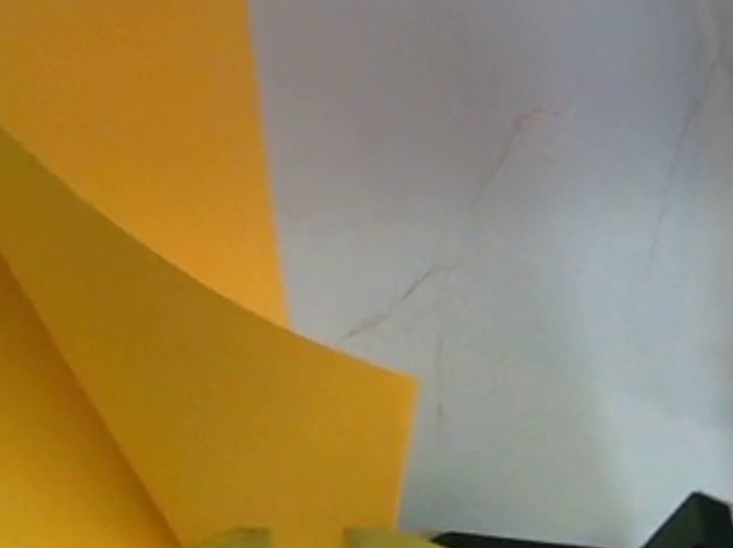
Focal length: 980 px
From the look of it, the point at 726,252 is 40 centimeters from the camera.
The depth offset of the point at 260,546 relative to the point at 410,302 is -13 centimeters.
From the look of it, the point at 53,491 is 15 centimeters from the camera.
